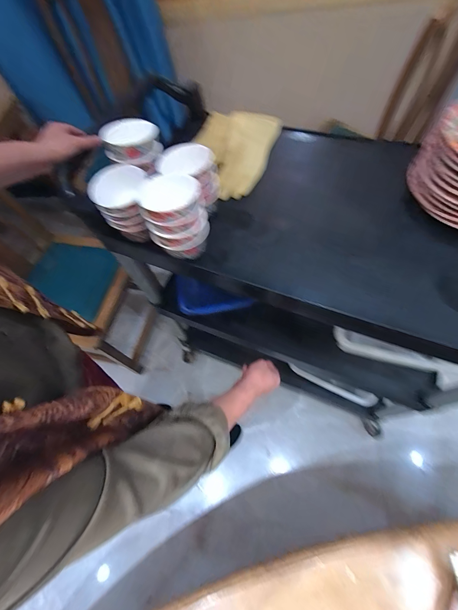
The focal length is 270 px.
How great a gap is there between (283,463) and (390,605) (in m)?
0.725

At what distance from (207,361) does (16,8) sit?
5.082ft

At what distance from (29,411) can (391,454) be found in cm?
126.9

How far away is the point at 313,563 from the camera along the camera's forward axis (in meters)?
0.411

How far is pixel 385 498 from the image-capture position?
0.959 m

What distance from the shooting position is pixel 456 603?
1.180 feet

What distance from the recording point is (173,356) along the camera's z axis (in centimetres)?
131.2

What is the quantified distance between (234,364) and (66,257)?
31.48 inches

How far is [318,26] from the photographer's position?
3.522 feet

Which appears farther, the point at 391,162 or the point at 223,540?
the point at 223,540

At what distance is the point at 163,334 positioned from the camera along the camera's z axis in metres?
1.368

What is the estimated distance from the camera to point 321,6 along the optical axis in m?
1.040

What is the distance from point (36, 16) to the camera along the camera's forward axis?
40.49 inches

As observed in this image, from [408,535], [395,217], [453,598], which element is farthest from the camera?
[395,217]

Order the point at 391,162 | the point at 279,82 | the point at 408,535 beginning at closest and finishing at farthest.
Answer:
the point at 408,535
the point at 391,162
the point at 279,82

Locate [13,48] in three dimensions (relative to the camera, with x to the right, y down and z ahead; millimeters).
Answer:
(-855, -1019, 1089)

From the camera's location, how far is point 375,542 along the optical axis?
419mm

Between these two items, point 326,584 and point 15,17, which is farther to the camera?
point 15,17

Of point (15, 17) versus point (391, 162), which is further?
point (15, 17)

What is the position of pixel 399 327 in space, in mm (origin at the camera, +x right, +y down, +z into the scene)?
(272, 36, 437)

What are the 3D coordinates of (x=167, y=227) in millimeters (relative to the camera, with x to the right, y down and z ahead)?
(-103, -130, 461)

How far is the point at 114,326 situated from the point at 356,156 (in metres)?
1.279

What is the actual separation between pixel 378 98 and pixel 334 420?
4.331 ft
